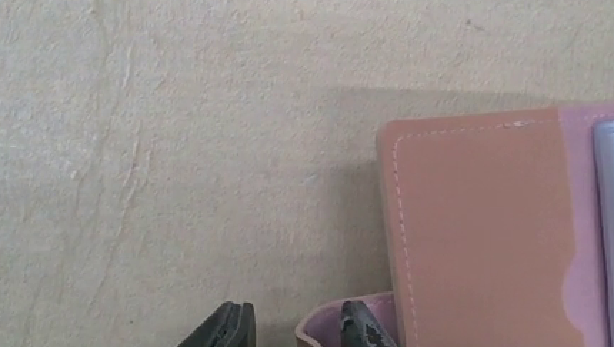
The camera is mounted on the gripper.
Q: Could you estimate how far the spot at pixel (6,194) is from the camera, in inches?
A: Roughly 6.4 inches.
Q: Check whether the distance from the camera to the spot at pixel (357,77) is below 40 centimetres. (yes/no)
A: Yes.
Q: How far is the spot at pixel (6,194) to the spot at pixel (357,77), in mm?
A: Close to 99 millimetres.
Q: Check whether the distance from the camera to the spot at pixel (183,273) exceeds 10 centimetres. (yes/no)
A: Yes.
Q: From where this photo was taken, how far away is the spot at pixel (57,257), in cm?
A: The spot at pixel (57,257) sits about 16.4 centimetres away.
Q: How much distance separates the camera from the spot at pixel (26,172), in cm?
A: Maybe 16.3 centimetres.
